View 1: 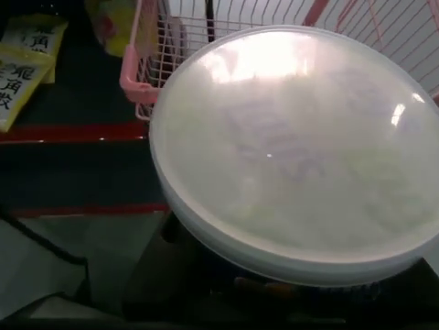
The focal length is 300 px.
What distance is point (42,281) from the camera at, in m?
Estimated at 1.029 m.
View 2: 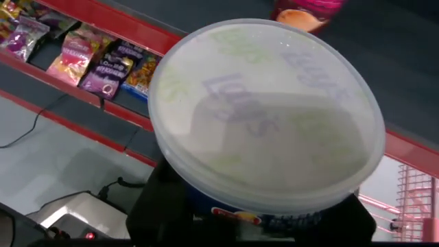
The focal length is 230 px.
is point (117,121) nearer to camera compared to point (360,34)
No.
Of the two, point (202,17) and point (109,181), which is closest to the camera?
Point (202,17), I think.
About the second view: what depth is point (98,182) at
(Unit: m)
Depth: 1.096 m.
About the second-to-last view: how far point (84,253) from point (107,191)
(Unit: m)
Looks like 0.232 m.
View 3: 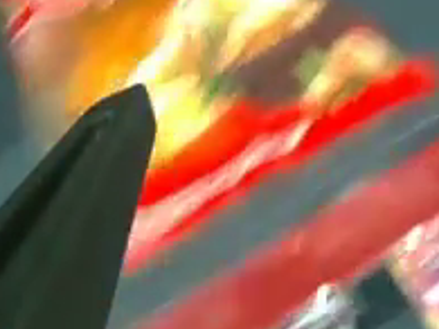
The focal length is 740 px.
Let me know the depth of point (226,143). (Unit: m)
About 0.337 m from the camera.
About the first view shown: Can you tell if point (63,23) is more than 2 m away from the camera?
No.
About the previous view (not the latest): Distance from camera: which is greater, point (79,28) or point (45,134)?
My answer is point (45,134).
